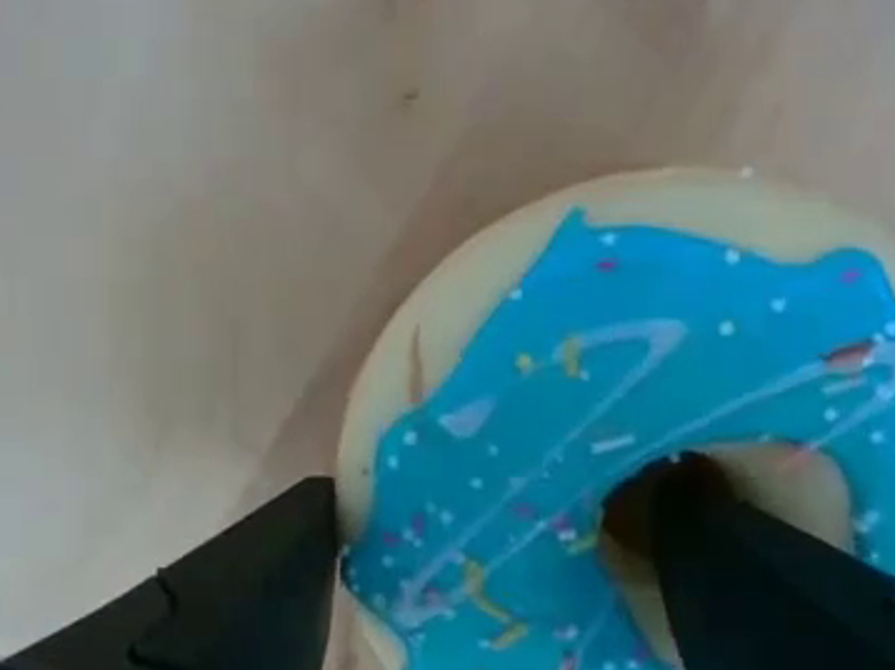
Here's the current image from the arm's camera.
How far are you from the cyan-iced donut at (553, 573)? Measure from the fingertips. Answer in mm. 18
